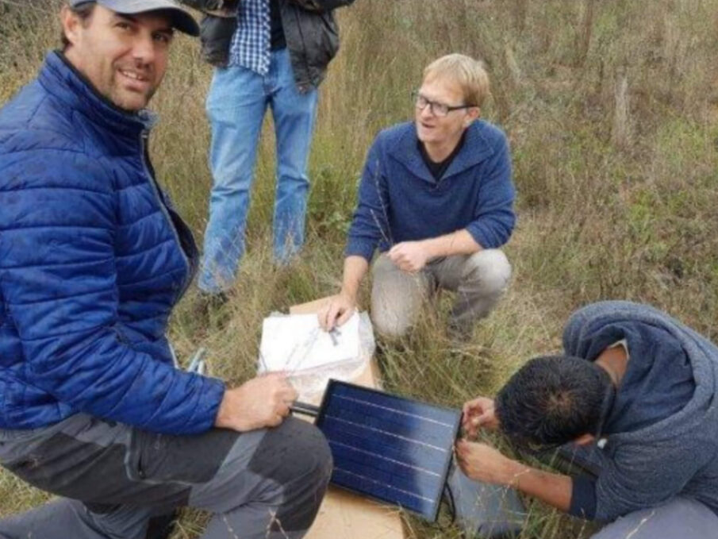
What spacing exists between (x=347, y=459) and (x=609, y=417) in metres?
0.87

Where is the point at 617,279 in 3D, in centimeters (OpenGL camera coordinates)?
(127, -5, -354)

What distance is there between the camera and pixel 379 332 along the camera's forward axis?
10.4 ft

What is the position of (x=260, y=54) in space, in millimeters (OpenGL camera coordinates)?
(-465, 1016, -3379)

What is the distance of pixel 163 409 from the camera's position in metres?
1.84

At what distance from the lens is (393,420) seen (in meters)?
2.47

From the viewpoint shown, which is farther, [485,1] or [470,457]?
[485,1]

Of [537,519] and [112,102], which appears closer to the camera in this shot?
[112,102]

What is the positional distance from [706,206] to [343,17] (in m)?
3.34

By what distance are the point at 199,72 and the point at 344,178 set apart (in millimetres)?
1667

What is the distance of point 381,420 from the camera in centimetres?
248

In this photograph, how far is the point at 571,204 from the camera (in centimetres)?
406

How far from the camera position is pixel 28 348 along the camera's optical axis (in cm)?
169

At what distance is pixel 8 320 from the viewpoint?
178 centimetres

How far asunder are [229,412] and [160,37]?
104 centimetres

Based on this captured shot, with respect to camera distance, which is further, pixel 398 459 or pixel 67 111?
pixel 398 459

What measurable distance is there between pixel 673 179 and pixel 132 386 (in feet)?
12.0

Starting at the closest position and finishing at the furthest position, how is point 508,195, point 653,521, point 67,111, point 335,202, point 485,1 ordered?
point 67,111 < point 653,521 < point 508,195 < point 335,202 < point 485,1

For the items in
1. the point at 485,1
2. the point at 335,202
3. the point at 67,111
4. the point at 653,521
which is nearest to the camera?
the point at 67,111

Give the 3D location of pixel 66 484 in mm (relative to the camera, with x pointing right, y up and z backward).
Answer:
(-825, -606, -1986)

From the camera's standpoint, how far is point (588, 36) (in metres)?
5.91

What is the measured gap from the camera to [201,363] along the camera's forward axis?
3.01m

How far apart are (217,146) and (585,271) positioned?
1980 millimetres
